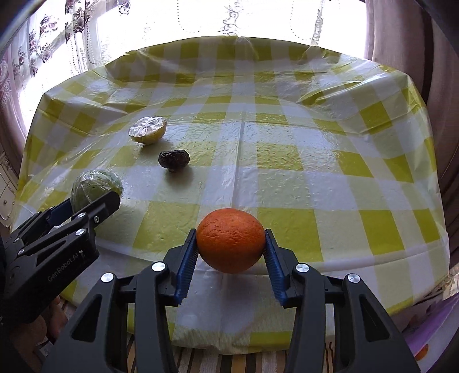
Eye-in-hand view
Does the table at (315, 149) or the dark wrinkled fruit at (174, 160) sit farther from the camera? table
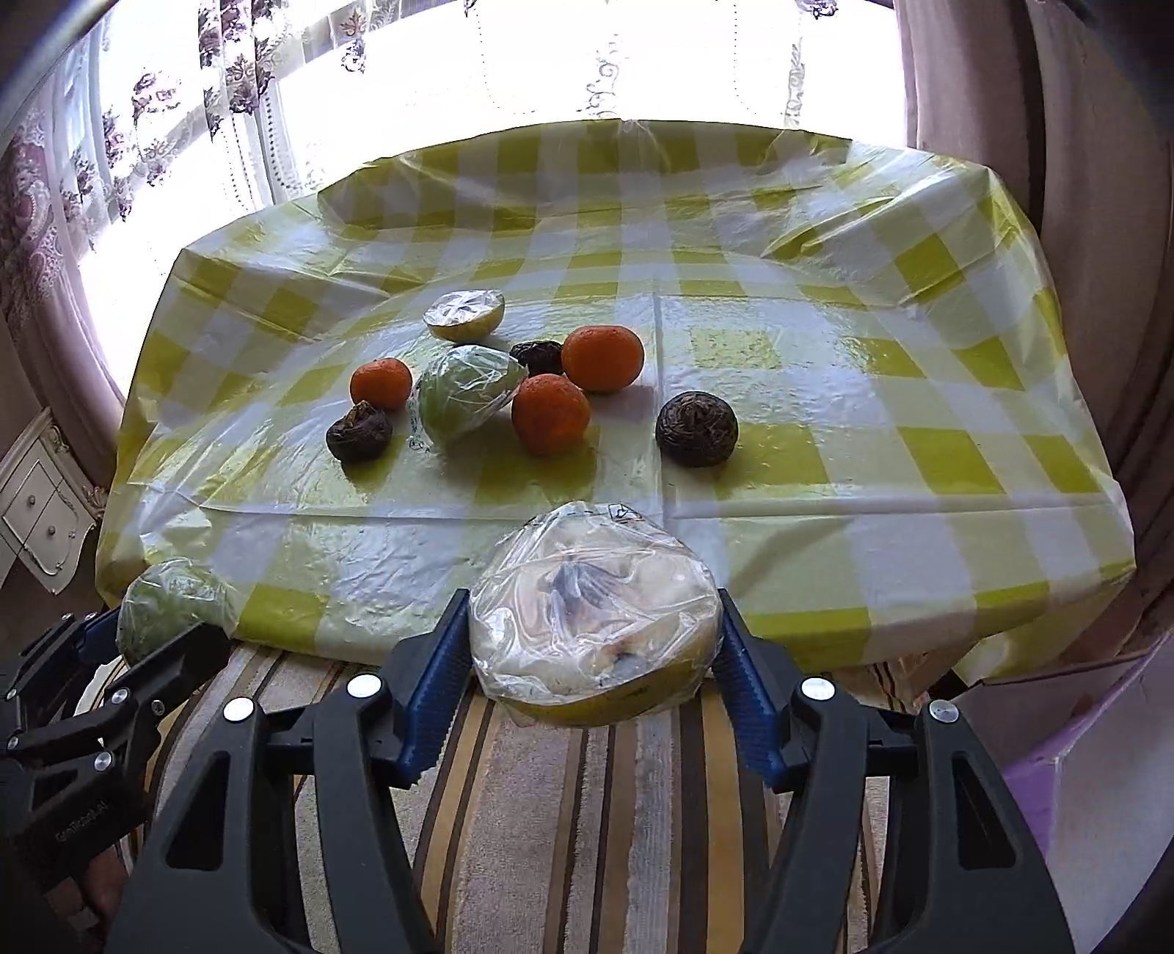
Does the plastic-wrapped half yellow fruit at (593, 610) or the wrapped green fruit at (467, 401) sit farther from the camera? wrapped green fruit
